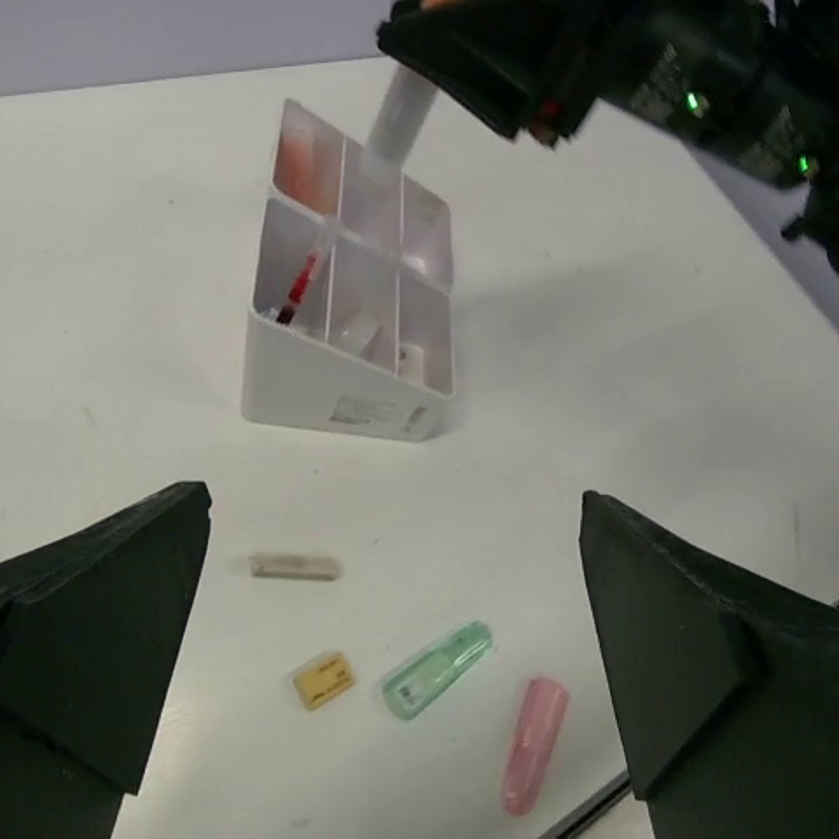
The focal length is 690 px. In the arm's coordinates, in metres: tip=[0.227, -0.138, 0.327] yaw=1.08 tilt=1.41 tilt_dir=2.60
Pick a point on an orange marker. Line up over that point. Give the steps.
Orange marker: pixel (402, 119)
Spot straight below the gripper: (263, 704)
Gap right in the picture ≈ 0.022 m
Gap up in the picture ≈ 0.254 m
Picture right, in the arm's axes = (cos(yaw), sin(yaw)) = (cos(1.08), sin(1.08)) = (0.471, 0.882)
Picture up, in the arm's axes = (-sin(yaw), cos(yaw)) = (-0.882, 0.471)
Move = gap right · picture right + gap up · picture up = 0.022 · (0.471, 0.882) + 0.254 · (-0.882, 0.471) = (-0.214, 0.139) m
Goal = tip + move = (0.227, -0.138) + (-0.214, 0.139) = (0.013, 0.001) m
Distance to move = √((-0.214)² + 0.139²) = 0.255 m
Already lined up (within 0.02 m)? 0.255 ≥ 0.02, so no
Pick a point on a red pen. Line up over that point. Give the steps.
Red pen: pixel (299, 285)
Spot straight below the gripper: (263, 704)
Gap right in the picture ≈ -0.012 m, ignoring height (the point only appears right of the landing spot because of the viewpoint)
Gap up in the picture ≈ 0.252 m
Picture right, in the arm's axes = (cos(yaw), sin(yaw)) = (cos(1.08), sin(1.08)) = (0.471, 0.882)
Picture up, in the arm's axes = (-sin(yaw), cos(yaw)) = (-0.882, 0.471)
Move = gap right · picture right + gap up · picture up = -0.012 · (0.471, 0.882) + 0.252 · (-0.882, 0.471) = (-0.228, 0.108) m
Goal = tip + move = (0.227, -0.138) + (-0.228, 0.108) = (-0.001, -0.030) m
Distance to move = √((-0.228)² + 0.108²) = 0.252 m
Already lined up (within 0.02 m)? 0.252 ≥ 0.02, so no
